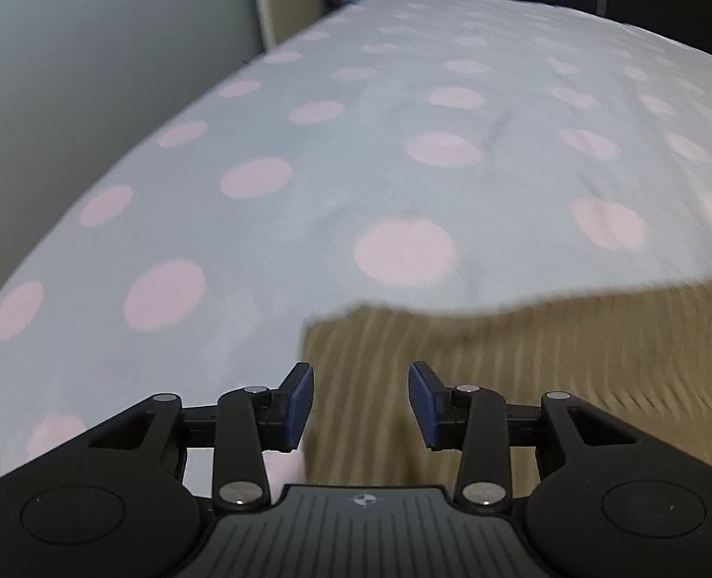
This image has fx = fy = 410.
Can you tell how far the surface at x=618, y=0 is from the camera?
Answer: Roughly 1263 mm.
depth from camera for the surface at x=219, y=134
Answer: Roughly 442 mm.
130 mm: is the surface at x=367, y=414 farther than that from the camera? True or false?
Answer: True.
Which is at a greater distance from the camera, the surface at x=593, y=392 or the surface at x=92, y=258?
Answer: The surface at x=92, y=258.
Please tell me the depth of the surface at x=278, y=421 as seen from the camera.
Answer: Roughly 96 mm.
